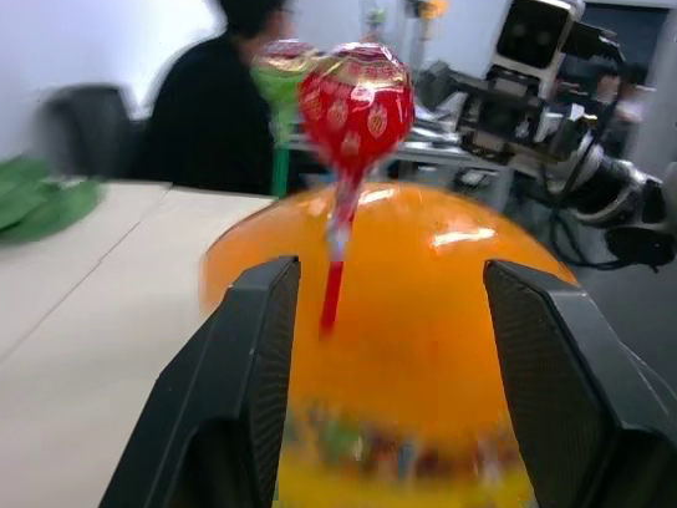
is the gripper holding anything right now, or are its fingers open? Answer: its fingers are open and it doesn't seem to be gripping anything.
Depth reading at the point at (647, 258), in cm? Answer: approx. 42.9 centimetres
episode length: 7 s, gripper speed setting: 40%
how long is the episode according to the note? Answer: the episode is 7 seconds long.
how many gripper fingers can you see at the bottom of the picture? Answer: there are two gripper fingers.
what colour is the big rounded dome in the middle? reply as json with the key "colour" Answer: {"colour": "orange"}
How far does the spot at pixel (357, 97) sit from the point at (5, 344), in cm? Answer: approx. 41.9 centimetres
How much distance separates the camera from the spot at pixel (357, 97), in cm? Answer: approx. 11.4 centimetres
